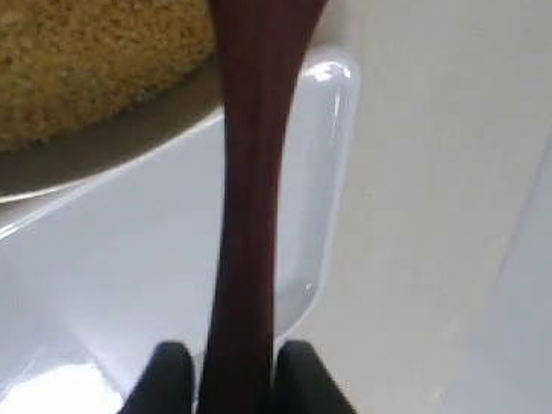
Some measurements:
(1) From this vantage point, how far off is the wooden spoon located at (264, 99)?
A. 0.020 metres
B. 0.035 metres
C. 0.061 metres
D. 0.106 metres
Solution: D
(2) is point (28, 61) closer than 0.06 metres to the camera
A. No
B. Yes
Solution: A
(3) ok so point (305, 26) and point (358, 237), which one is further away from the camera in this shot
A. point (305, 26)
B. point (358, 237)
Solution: B
